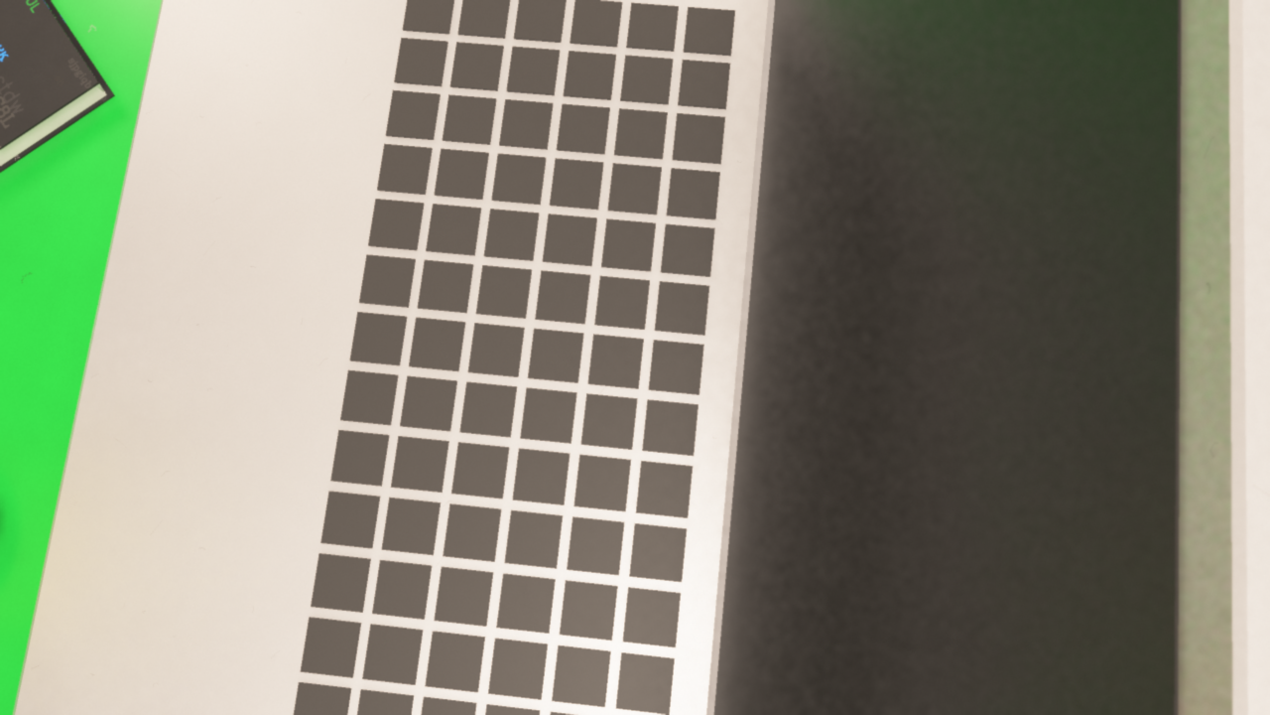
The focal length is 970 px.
**Question:** Note to self: check how much farther the laptop @ (678, 364) is from the camera than the point at (795, 539). Use cm. Just the number.
**Answer:** 6.8

**Question:** Tell me the distance from the viewpoint to the point at (618, 283). Use cm. Just the number.
**Answer:** 30.9

**Question:** Can you measure the laptop @ (678, 364) to the point at (244, 307)? Use cm. Just the number.
**Answer:** 14.1

**Question:** Is the separation between the point at (744, 564) and the camera under 20 centimetres? (yes/no)
**Answer:** No

**Question:** From this vantage point, how far off is the point at (708, 535)? Use cm. Just the number.
**Answer:** 29.5

**Question:** Compute the depth of the point at (474, 436) in camera coordinates. Use cm. Just the number.
**Answer:** 30.3

